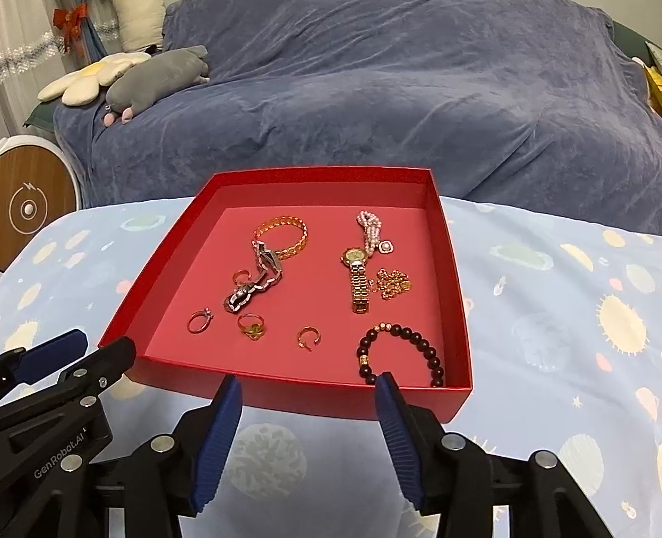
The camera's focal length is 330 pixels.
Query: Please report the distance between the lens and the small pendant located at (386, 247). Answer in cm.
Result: Depth: 29.8 cm.
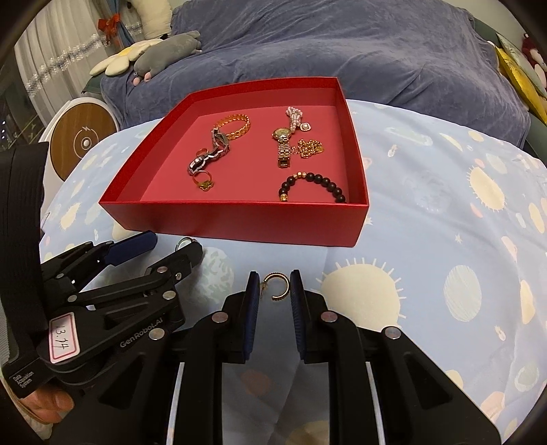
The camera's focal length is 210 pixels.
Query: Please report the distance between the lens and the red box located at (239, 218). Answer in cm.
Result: Depth: 14.4 cm.
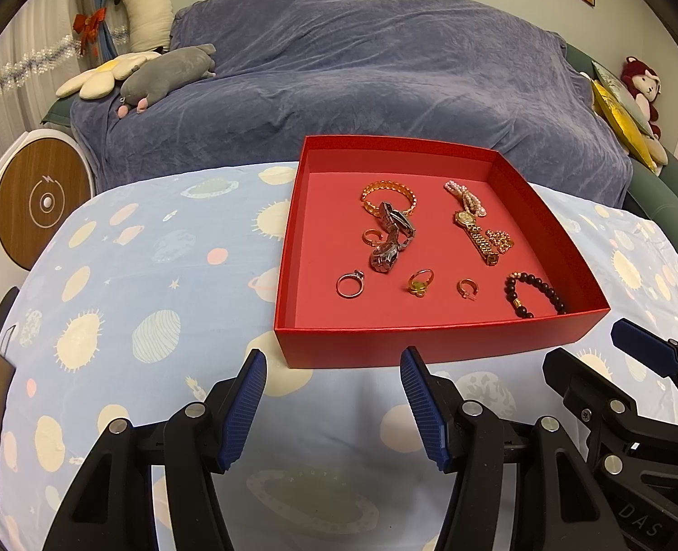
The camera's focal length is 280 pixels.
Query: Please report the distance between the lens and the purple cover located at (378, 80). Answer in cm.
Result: Depth: 69.3 cm.
